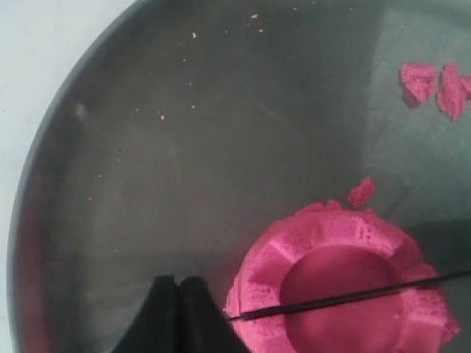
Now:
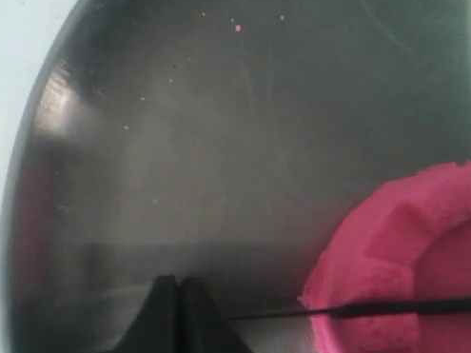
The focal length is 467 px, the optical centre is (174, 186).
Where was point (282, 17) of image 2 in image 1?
[193, 106]
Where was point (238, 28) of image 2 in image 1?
[162, 117]
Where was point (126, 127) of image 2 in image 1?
[90, 198]
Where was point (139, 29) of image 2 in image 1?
[92, 126]
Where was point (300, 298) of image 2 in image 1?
[224, 309]
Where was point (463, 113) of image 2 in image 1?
[325, 164]
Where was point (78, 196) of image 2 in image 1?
[60, 253]
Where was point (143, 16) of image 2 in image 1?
[94, 116]
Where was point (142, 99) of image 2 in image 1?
[99, 177]
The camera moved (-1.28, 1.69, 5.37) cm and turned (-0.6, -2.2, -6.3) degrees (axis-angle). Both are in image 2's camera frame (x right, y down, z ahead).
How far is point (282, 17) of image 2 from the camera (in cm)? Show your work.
In image 1: (193, 106)
Lens distortion: small
Without the rotation = (193, 106) rotated by (0.6, 2.2, 6.3) degrees = (220, 104)
Parallax in y = 104 - 17 = 87 px
Pixels from centre = 104 - 186 = -82 px
Depth = (focal length · move down - pixels from centre · move ahead) / parallax = (467 · 1.69 - (-82) · 5.37) / 87 = (789.23 - (-440.34)) / 87 = 1229.57 / 87 = 14.1 cm
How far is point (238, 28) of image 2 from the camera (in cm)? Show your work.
In image 1: (162, 117)
Lens distortion: small
Without the rotation = (162, 117) rotated by (0.6, 2.2, 6.3) degrees = (188, 112)
Parallax in y = 112 - 28 = 84 px
Pixels from centre = 112 - 186 = -74 px
Depth = (focal length · move down - pixels from centre · move ahead) / parallax = (467 · 1.69 - (-74) · 5.37) / 84 = (789.23 - (-397.38)) / 84 = 1186.61 / 84 = 14.1 cm
